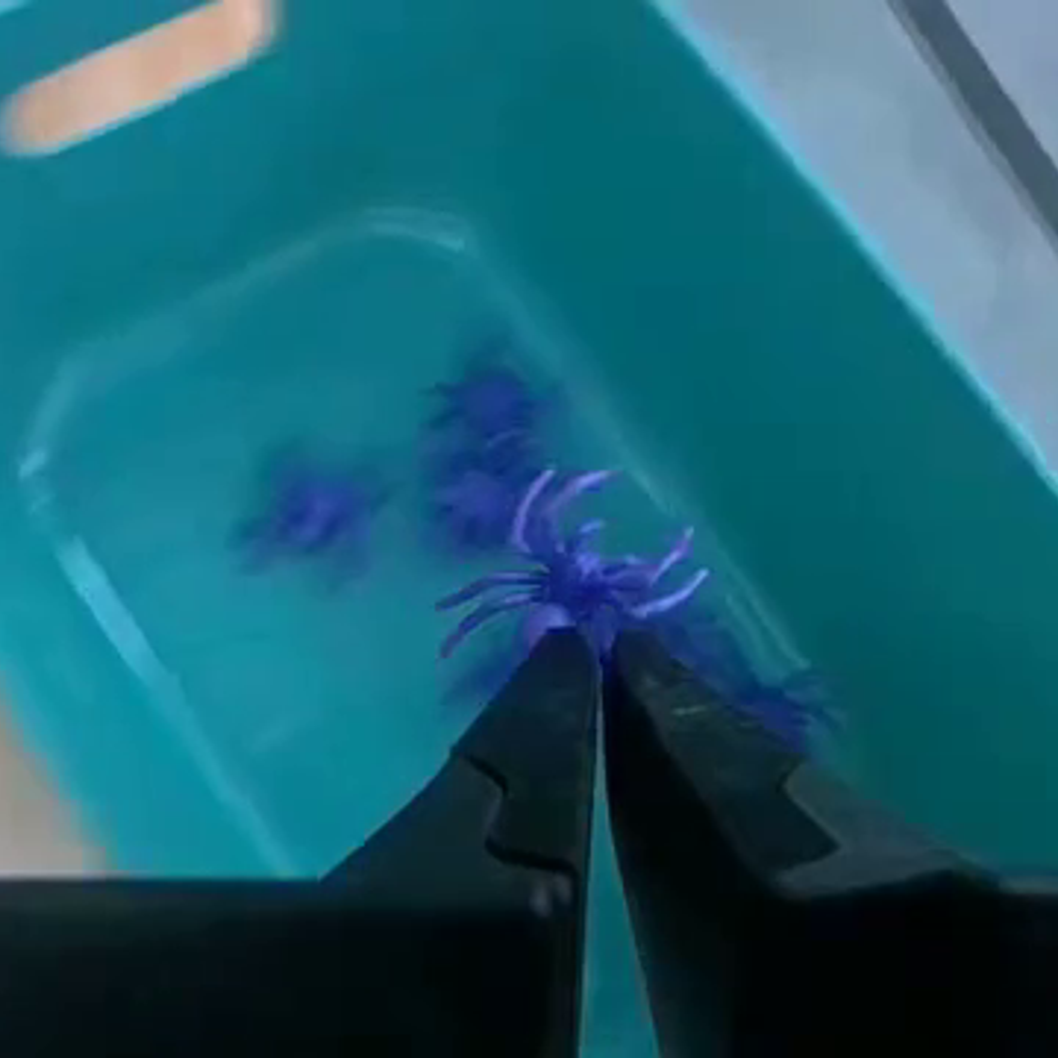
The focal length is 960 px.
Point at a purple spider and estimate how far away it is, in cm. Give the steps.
Pixel: (324, 498)
Opposite edges: (265, 504), (367, 534)
Span in the image = √((367 − 265)² + (534 − 504)²) = 106 px
True span ≈ 2.2 cm
Distance = focal length × true span ÷ span in the image = 960 × 2.2 ÷ 106 = 19.9 cm
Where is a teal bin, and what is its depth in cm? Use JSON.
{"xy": [48, 324], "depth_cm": 18.0}
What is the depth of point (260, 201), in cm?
19.3
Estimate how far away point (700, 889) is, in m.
0.070
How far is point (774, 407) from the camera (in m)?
0.180
